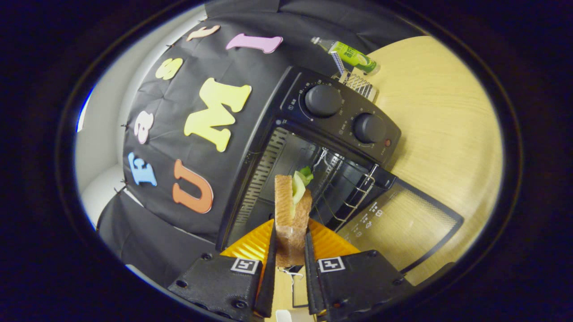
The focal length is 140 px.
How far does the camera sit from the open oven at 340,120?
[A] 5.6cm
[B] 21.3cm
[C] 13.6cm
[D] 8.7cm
[C] 13.6cm
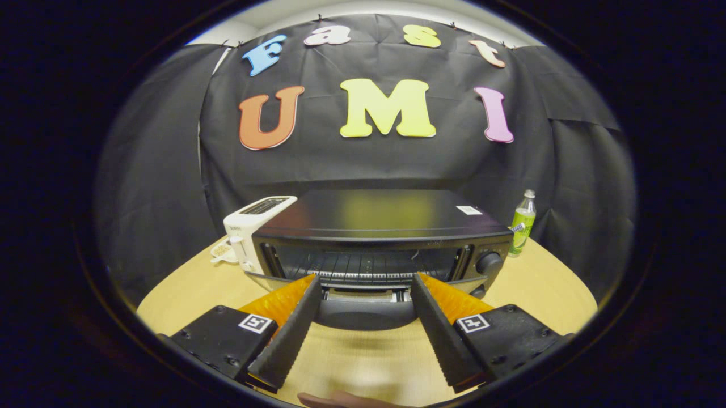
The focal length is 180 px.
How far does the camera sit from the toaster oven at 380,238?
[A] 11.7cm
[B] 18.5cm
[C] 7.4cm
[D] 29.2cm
[B] 18.5cm
